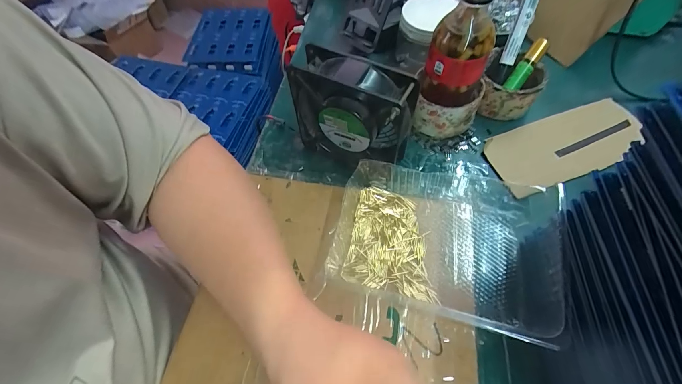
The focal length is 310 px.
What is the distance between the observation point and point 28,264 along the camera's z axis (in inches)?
6.99

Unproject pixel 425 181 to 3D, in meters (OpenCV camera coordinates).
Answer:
(0.096, -0.012, 0.344)

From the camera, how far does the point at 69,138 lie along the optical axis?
20.5cm

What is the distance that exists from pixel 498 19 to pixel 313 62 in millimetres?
300

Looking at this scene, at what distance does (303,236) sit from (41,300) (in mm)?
198

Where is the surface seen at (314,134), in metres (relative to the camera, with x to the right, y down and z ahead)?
(-0.031, -0.067, 0.358)

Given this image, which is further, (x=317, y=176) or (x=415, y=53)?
(x=415, y=53)

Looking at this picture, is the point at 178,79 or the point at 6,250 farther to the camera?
the point at 178,79

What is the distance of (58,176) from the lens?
0.684 ft

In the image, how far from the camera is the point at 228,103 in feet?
1.921

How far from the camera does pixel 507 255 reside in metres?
0.294

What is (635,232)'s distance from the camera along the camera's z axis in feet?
0.593

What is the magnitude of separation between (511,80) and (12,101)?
45.2cm

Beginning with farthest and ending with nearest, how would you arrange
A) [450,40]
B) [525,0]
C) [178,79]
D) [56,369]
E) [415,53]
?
[178,79] → [415,53] → [525,0] → [450,40] → [56,369]

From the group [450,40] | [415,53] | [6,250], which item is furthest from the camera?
[415,53]

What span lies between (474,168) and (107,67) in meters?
0.365

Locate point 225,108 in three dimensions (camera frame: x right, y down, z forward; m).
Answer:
(-0.220, -0.159, 0.581)

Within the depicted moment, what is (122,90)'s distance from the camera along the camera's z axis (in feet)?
0.792

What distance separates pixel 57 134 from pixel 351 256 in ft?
0.804

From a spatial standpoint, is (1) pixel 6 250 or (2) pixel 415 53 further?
(2) pixel 415 53

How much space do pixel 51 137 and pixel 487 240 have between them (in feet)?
1.170

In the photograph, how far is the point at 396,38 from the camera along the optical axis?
42.6 cm

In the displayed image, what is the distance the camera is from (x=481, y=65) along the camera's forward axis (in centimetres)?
30.5
